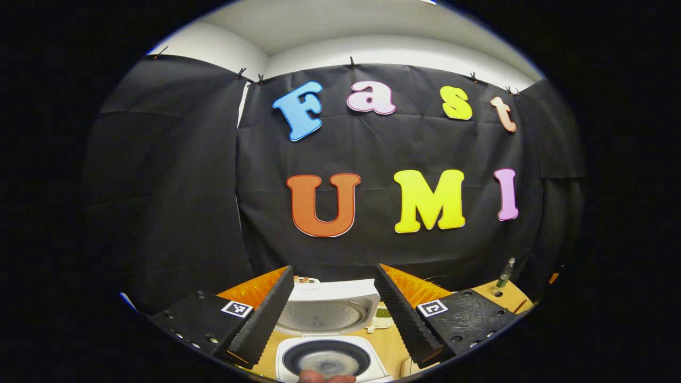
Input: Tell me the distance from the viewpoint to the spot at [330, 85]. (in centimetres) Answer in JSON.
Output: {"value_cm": 68.0}
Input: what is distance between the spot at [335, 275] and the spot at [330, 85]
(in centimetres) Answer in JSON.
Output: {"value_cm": 102.2}
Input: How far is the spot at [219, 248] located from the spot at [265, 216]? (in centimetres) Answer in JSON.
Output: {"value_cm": 28.1}
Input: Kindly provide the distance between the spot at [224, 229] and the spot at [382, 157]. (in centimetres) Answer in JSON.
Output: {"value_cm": 77.3}
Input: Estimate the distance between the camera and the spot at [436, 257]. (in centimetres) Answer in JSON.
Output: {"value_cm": 62.9}
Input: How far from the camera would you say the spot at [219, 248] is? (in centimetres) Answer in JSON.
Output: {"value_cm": 56.9}
